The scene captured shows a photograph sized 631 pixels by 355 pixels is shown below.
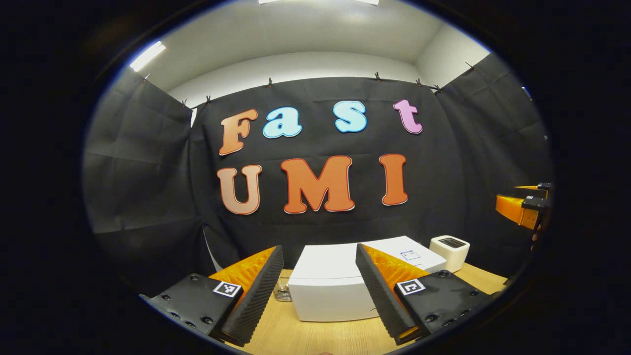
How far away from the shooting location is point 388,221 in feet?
2.473

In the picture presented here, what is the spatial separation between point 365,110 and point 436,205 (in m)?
0.775

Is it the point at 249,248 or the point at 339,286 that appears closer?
the point at 339,286

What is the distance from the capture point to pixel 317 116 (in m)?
0.821

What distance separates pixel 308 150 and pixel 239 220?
0.576m

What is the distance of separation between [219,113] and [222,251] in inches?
41.32

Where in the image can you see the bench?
(315, 335)

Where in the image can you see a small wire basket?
(282, 291)

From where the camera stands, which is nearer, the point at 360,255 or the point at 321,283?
the point at 360,255

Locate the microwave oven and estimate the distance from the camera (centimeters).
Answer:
[329,288], 27.2 centimeters

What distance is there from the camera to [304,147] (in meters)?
0.799

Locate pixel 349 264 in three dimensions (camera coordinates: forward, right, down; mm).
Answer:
(361, 92, 252)

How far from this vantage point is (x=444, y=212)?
0.720 metres

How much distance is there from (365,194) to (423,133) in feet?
1.933

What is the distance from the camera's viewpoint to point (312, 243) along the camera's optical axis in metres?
0.773

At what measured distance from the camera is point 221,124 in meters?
0.818

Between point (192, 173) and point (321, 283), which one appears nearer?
point (321, 283)

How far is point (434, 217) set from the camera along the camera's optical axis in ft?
2.394

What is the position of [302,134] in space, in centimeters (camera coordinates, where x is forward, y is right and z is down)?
(81.3, -7.0, -28.6)

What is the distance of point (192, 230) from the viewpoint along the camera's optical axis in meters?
0.704
